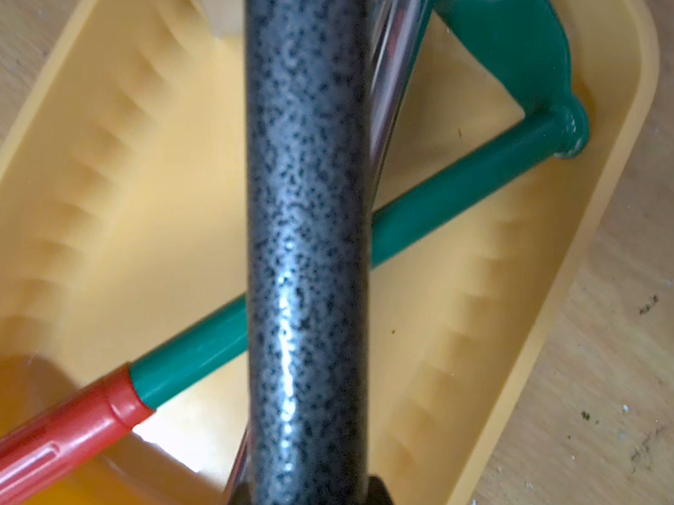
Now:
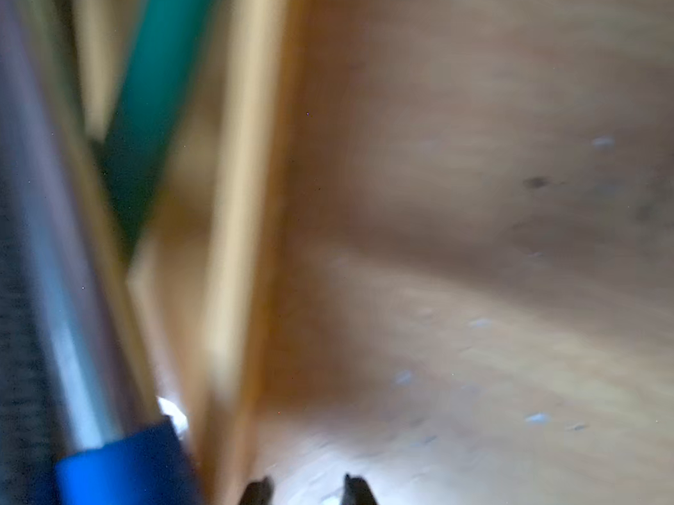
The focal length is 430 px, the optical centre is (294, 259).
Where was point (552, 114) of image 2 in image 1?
[604, 381]
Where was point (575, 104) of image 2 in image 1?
[617, 381]
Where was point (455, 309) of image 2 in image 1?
[518, 473]
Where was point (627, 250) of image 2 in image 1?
[620, 473]
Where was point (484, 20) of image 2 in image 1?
[584, 312]
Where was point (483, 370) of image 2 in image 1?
out of view
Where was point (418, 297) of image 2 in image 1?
[498, 457]
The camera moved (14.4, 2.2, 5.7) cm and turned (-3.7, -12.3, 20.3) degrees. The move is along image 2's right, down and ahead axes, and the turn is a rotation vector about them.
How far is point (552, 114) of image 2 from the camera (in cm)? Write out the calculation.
Match in image 1: (604, 381)
Lens distortion: small, but non-square pixels can throw off triangulation
Depth ≈ 14.1 cm
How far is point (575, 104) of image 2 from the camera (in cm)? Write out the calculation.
Match in image 1: (617, 381)
Lens distortion: small, but non-square pixels can throw off triangulation
Depth ≈ 13.9 cm
